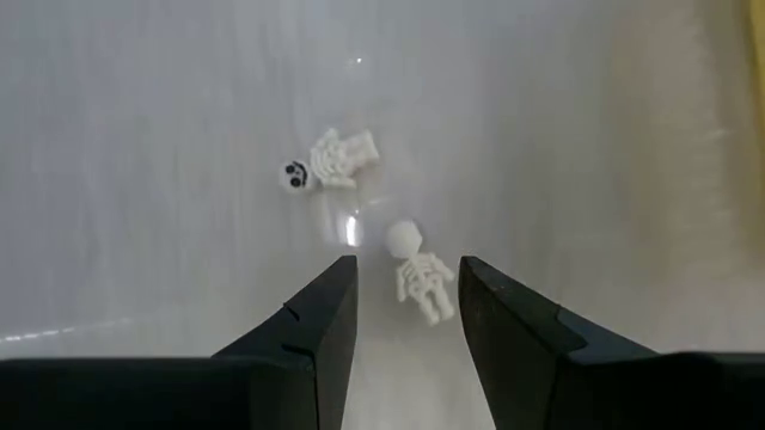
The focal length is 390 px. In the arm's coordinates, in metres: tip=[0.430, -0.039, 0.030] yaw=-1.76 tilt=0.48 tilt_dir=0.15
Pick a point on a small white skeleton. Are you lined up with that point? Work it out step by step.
Small white skeleton: at (423, 274)
Where the gripper would land: (423, 274)
Offset right in the picture ≈ 0.000 m
Offset up in the picture ≈ 0.000 m
Picture right, in the arm's axes = (cos(yaw), sin(yaw)) = (cos(-1.76), sin(-1.76)) = (-0.188, -0.982)
Picture up, in the arm's axes = (-sin(yaw), cos(yaw)) = (0.982, -0.188)
Move = offset right × picture right + offset up × picture up = 0.000 × (-0.188, -0.982) + 0.000 × (0.982, -0.188) = (0.000, 0.000) m
Goal = tip + move = (0.430, -0.039) + (0.000, 0.000) = (0.430, -0.039) m
Distance to move = √(0.000² + 0.000²) = 0.000 m
Lined up (within 0.02 m)? 0.000 < 0.02, so yes
